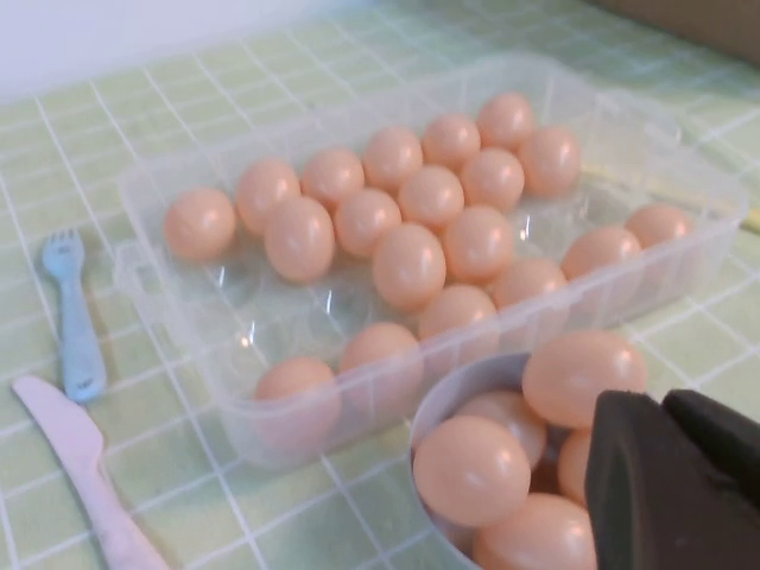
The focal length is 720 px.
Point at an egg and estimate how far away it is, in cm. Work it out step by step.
Position in the image: (470, 469)
Edge pixels: (421, 499), (518, 443)
Span in pixels = √((518 - 421)² + (499 - 443)²) = 112 px
Real span ≈ 4.4 cm
Depth = focal length × real span / span in pixels = 720 × 4.4 / 112 = 28.3 cm
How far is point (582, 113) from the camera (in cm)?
51.3
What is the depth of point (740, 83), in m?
0.612
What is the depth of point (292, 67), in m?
0.665
